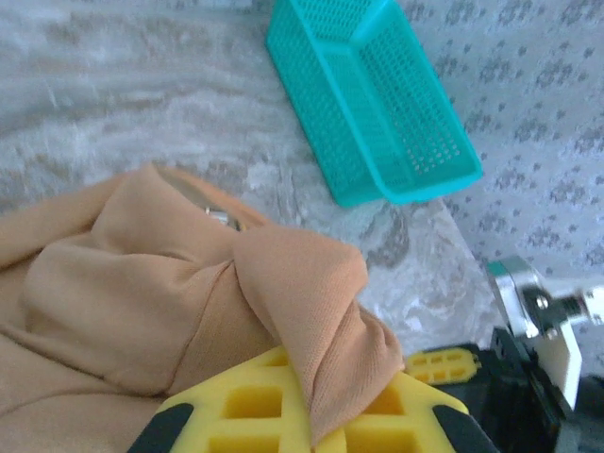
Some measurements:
When point x=443, y=243 and point x=160, y=125 are compared by camera distance, the farther is point x=443, y=243.
The camera is separated from point x=257, y=78 by 513 mm.
Point x=45, y=198 and point x=20, y=39 sit about 166 mm from each other.
A straight line from point x=545, y=163 to point x=306, y=63 would be 422 mm long.
Relative to the camera, point x=20, y=39 sits at a depth of 349 mm.
The z-distance from the camera to point x=45, y=198 is 313 mm.
The distance between the lens and point x=545, y=163 is 596 mm.
Point x=306, y=63 lies at roughly 466 mm from the camera.
